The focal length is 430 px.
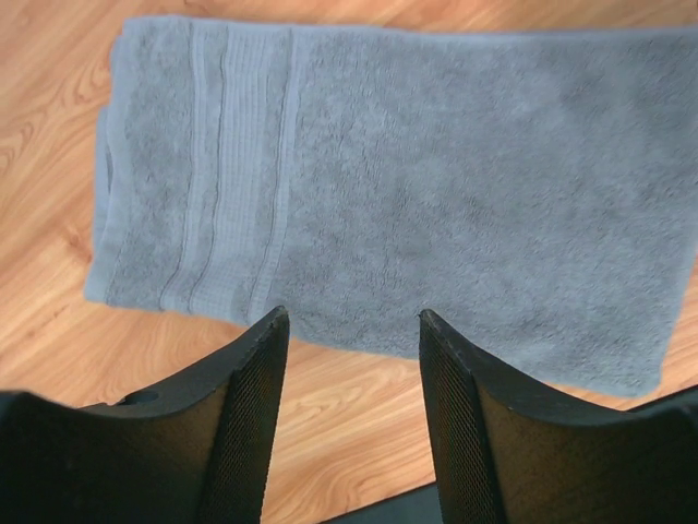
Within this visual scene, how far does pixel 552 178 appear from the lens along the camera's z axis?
22.5 cm

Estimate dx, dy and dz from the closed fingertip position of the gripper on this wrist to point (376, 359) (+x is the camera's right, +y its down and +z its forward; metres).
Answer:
(0.015, 0.044, 0.141)

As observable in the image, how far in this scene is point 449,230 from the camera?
0.794 ft

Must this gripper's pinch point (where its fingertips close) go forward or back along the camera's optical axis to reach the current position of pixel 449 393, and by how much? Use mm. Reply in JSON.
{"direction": "back", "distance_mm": 46}

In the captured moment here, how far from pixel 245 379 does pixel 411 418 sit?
220mm

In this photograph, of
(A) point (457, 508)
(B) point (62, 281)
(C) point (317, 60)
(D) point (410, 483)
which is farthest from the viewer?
(B) point (62, 281)

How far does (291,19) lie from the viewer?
0.867 ft

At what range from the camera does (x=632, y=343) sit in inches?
8.77

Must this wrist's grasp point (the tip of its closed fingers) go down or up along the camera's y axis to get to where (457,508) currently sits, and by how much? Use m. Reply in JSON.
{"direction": "down", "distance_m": 0.034}

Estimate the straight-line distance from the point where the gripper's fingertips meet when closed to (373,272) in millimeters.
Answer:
110

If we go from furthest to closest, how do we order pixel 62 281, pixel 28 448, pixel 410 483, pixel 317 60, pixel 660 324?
pixel 62 281
pixel 410 483
pixel 317 60
pixel 660 324
pixel 28 448

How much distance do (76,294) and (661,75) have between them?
42.5 cm

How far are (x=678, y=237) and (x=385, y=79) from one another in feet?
0.572

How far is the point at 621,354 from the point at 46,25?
0.443 m

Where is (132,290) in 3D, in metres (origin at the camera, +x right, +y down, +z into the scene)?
(-0.157, 0.018, 0.297)

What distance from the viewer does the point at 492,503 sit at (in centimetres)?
7.3

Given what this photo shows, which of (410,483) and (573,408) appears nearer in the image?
(573,408)

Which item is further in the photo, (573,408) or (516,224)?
(516,224)

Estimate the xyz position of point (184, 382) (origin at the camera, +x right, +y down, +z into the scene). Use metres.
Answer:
(-0.035, 0.024, 0.086)

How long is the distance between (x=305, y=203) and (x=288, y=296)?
59 millimetres

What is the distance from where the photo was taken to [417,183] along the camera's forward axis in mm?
243

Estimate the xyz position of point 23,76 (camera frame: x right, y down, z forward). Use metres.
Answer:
(-0.258, -0.145, 0.326)

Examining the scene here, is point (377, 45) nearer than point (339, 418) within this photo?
Yes

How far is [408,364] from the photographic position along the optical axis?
0.932ft

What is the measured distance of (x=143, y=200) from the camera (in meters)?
0.296

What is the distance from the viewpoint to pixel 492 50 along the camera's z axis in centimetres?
22.9

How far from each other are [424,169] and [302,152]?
75 mm
